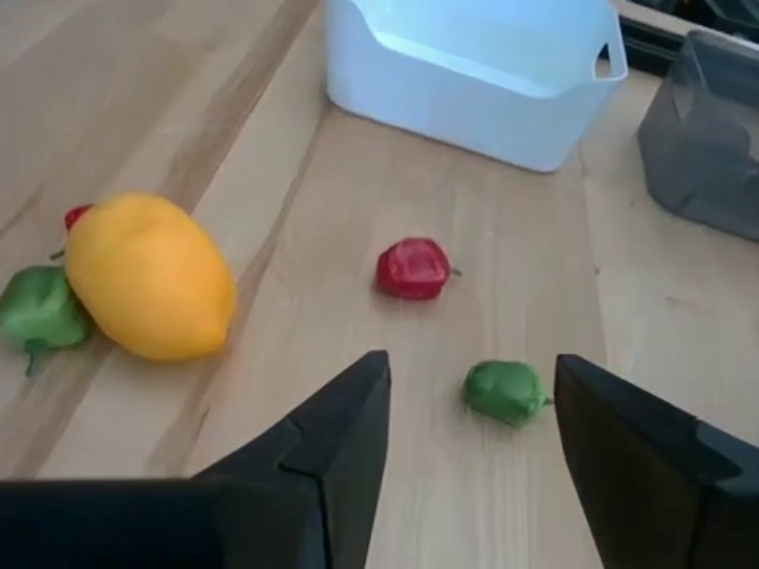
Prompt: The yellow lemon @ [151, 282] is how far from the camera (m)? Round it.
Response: 0.19 metres.

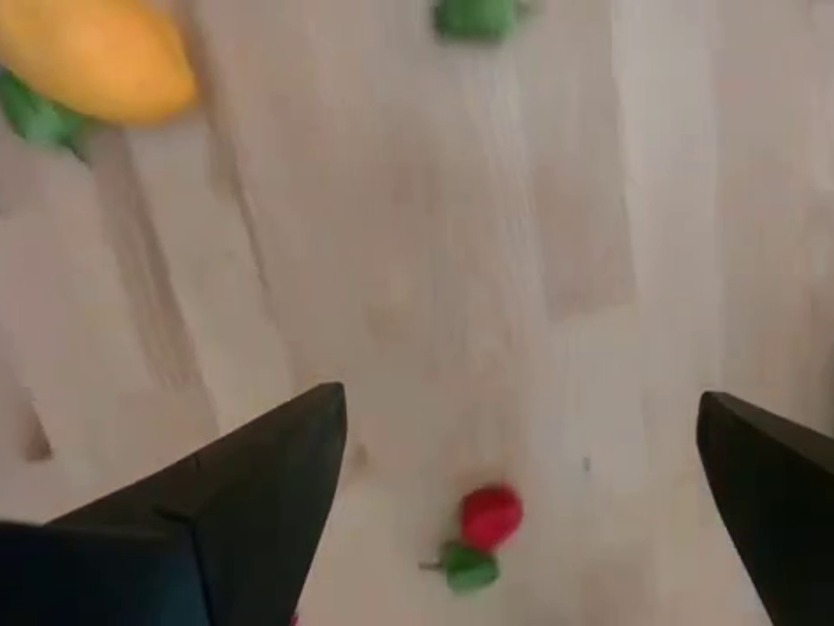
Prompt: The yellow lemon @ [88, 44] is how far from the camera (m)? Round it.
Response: 0.21 metres.

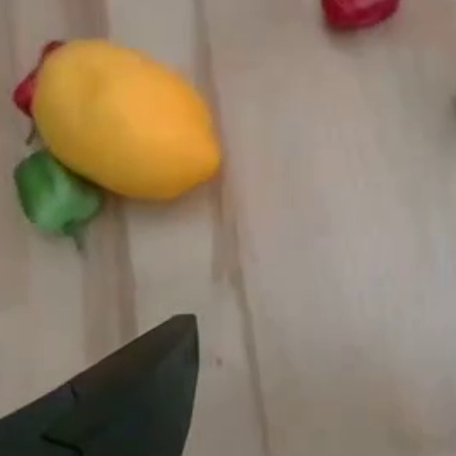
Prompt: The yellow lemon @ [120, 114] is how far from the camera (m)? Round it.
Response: 0.20 metres.

